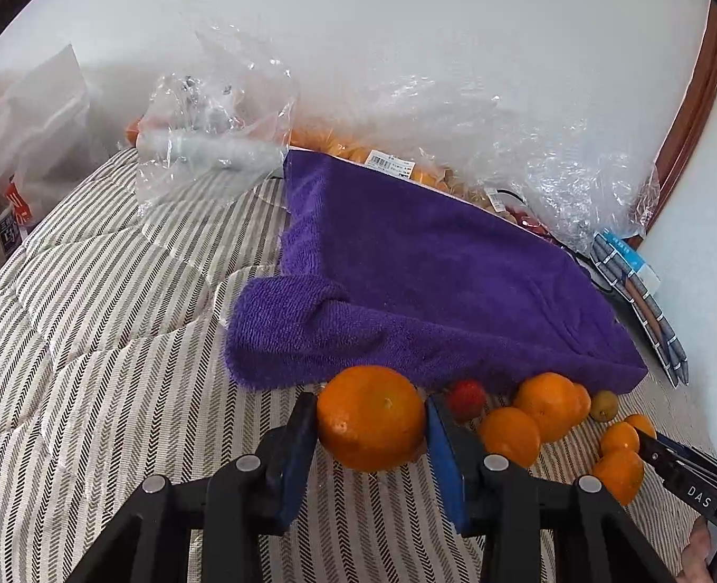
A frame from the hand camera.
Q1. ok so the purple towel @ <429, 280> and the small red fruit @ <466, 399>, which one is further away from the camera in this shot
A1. the purple towel

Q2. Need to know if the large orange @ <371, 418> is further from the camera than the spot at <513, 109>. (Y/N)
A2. N

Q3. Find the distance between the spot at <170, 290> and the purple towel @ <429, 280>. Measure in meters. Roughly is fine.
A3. 0.18m

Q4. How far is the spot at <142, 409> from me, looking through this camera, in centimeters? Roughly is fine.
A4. 11cm

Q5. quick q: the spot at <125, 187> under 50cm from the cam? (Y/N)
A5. Y

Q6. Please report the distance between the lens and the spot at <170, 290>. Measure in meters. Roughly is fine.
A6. 0.16m

